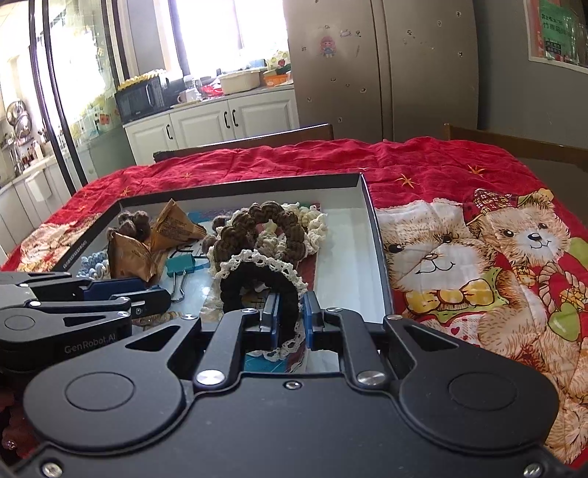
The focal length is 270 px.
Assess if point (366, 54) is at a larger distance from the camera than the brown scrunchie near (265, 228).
Yes.

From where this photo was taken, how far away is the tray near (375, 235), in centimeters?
19.4 centimeters.

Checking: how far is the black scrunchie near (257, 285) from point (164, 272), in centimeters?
12.8 centimeters.

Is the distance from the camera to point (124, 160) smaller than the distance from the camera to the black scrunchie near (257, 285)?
No.

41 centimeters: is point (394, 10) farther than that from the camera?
Yes.

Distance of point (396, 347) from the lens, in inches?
2.9 inches.

